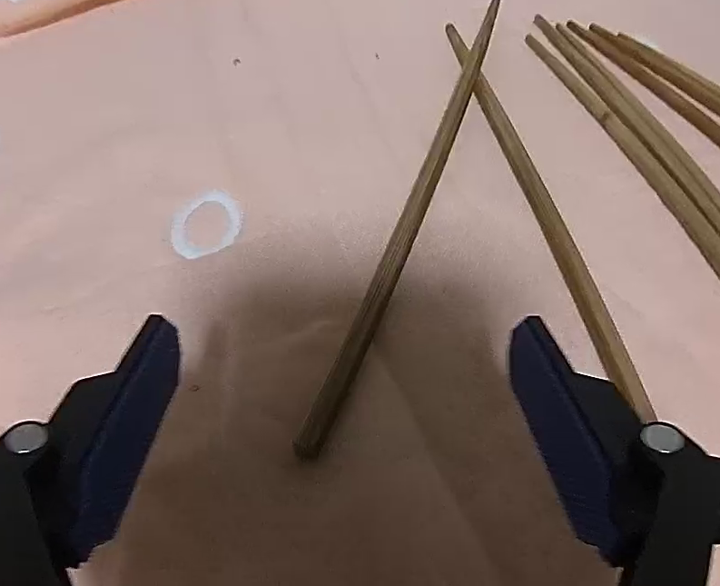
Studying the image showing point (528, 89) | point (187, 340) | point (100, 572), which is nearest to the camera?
point (100, 572)

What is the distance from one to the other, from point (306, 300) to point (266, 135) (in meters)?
0.08

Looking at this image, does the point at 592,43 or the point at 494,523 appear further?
the point at 592,43

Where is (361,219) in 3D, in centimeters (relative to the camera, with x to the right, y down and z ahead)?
(0.1, -2.4, 18.4)

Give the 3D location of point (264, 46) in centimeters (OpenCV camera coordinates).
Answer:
(-4.6, -11.6, 24.6)

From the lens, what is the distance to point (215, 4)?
0.27m

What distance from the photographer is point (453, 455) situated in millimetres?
139

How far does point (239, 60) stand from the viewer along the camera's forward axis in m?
0.24

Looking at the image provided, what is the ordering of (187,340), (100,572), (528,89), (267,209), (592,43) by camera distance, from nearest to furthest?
1. (100,572)
2. (187,340)
3. (267,209)
4. (528,89)
5. (592,43)

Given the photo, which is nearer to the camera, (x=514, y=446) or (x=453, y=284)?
(x=514, y=446)

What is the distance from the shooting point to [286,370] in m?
0.15

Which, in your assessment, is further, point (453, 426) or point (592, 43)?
point (592, 43)

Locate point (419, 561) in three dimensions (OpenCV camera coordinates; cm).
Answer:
(1.4, 6.5, 12.4)

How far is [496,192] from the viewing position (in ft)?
0.62

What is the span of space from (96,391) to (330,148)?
5.53 inches

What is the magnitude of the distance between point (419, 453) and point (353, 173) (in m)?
0.10

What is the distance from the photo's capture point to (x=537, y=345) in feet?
0.34

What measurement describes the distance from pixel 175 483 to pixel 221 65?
18.7 centimetres

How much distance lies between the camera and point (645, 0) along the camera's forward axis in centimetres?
27.5

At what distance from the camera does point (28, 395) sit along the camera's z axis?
0.484ft

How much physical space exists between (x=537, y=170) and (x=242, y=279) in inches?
4.39

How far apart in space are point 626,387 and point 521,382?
0.06 metres

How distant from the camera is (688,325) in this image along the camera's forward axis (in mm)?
155
